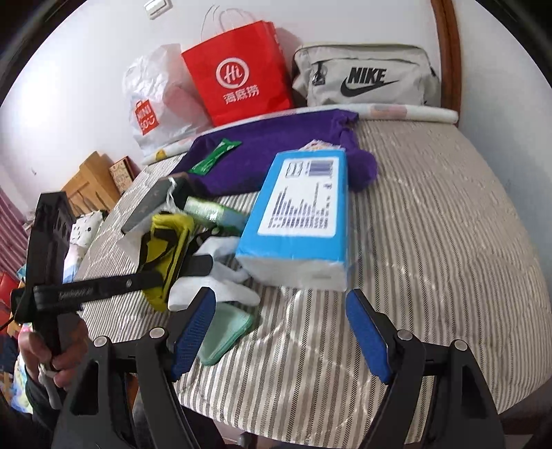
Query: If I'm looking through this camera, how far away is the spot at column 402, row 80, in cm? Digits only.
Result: 31.9
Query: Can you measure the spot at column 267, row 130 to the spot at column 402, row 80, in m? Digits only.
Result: 0.336
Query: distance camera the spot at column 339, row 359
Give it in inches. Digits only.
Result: 6.0
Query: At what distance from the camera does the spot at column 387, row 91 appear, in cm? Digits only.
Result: 34.3
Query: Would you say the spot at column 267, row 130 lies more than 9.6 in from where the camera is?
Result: yes
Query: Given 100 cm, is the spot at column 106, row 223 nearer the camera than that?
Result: yes
